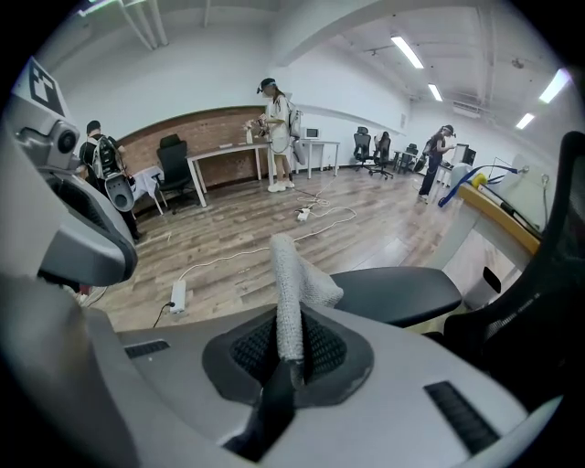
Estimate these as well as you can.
The camera is separated from the surface at x=275, y=177 by 269 centimeters.
In this photo, of the surface at x=184, y=183 and the grey cloth at x=292, y=282, the more distant one is the surface at x=184, y=183.
The distance between the lens and the surface at x=277, y=143 is 168 centimeters.
The surface at x=184, y=183 lies at a distance from the grey cloth at x=292, y=282 of about 238 centimeters.
The distance between the lens and the surface at x=357, y=215 is 155 centimeters.
